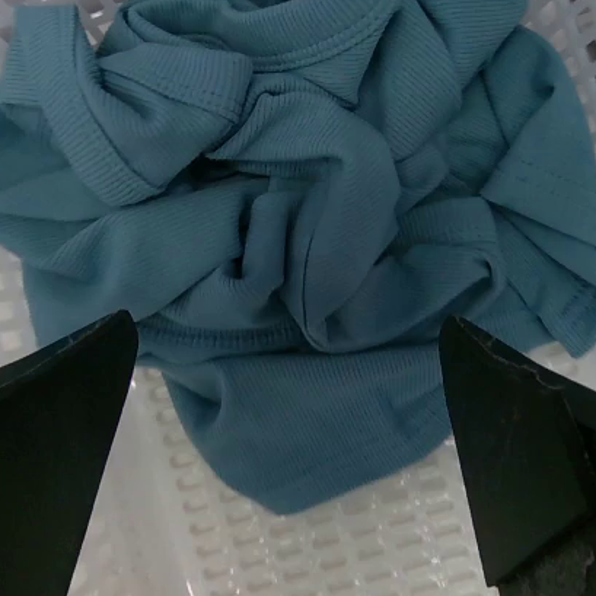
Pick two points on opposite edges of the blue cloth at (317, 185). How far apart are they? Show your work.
True span: about 20.0 cm
Endpoints: (35, 325), (562, 65)
Span in pixels = sqrt((562 - 35)^2 + (325 - 65)^2) = 588 px
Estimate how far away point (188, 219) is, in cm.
18.1
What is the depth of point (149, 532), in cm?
23.4
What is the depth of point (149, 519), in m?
0.235
